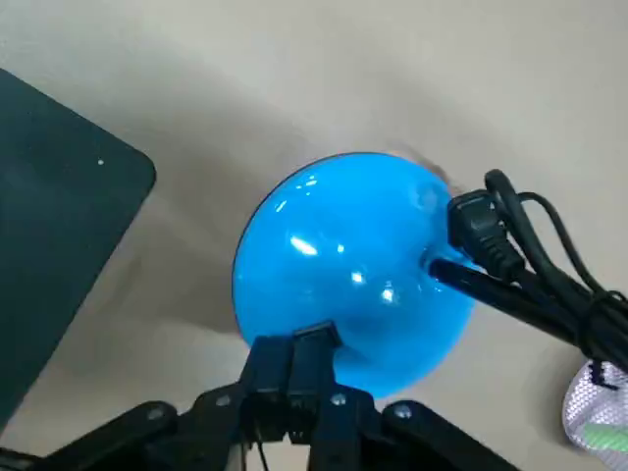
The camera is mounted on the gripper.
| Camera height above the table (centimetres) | 19.2 |
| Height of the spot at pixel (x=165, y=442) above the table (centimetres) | 10.7 |
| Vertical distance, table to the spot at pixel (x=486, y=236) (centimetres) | 6.6 |
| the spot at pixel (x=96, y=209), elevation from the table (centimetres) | 0.0 |
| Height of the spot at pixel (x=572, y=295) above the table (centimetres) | 10.2 |
